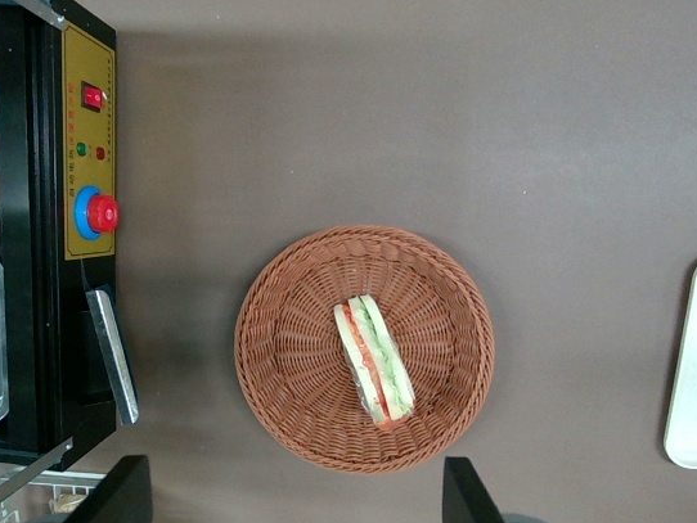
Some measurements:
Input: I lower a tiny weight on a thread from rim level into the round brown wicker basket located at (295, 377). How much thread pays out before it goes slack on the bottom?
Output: 5 centimeters
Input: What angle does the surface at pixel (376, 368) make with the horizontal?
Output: 34°
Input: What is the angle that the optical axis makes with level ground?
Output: 82°
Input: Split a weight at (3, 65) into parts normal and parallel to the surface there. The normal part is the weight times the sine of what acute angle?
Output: 89°
